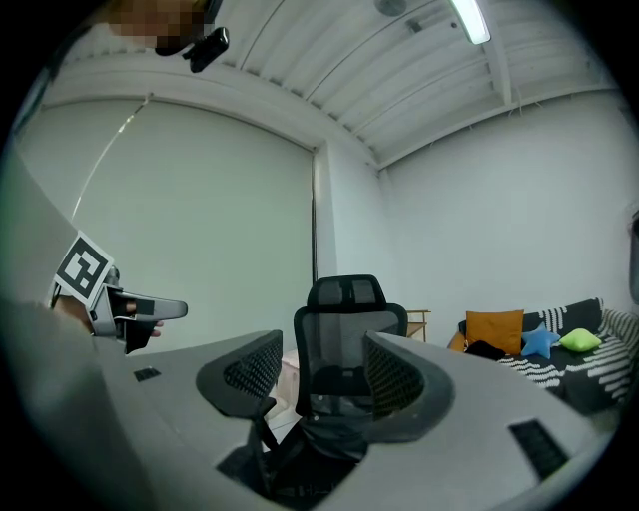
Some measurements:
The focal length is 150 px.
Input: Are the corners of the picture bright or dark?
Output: Dark, nearly black
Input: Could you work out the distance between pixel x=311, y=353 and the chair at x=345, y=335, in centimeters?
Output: Close to 19.8 cm.
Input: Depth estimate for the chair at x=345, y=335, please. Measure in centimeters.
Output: Looks like 67.6 cm.
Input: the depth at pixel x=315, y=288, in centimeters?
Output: I'd estimate 74.2 cm.
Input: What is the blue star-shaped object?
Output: A cushion
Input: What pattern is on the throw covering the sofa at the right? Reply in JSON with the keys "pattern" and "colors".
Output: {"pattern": "stripes", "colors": ["black", "white"]}
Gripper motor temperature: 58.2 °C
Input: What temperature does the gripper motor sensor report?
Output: The gripper motor temperature is 58.2 °C.
